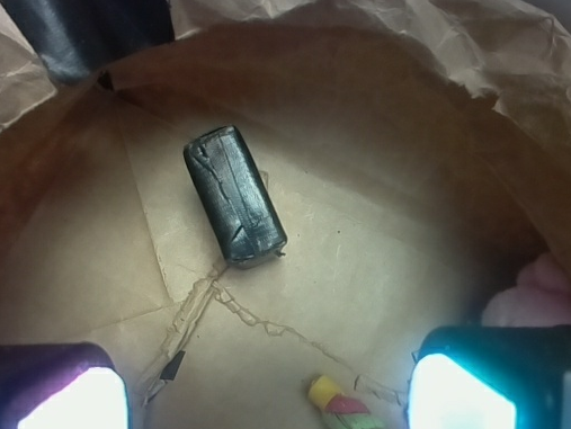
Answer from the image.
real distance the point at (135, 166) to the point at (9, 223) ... 6.1 centimetres
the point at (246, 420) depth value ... 15.5 centimetres
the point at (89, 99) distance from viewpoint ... 16.8 centimetres
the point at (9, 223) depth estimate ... 15.0 centimetres
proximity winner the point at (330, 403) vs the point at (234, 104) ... The point at (330, 403)
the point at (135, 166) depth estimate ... 17.1 centimetres
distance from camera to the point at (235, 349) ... 16.1 centimetres
